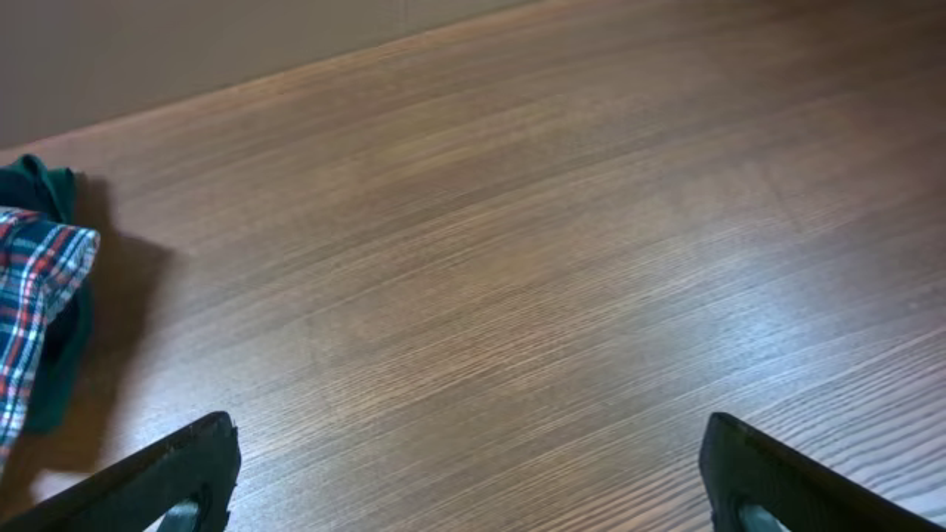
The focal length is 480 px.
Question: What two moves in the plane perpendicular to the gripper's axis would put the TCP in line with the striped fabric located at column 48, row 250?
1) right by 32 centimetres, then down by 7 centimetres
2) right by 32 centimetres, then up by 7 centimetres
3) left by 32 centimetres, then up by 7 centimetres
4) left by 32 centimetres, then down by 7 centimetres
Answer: 4)

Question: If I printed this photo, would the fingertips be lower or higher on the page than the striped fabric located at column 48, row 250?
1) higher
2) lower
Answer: 2)

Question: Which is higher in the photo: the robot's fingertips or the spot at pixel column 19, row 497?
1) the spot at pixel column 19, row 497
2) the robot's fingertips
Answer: 2)

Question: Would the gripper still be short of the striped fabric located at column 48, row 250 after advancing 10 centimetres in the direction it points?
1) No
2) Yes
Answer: 2)

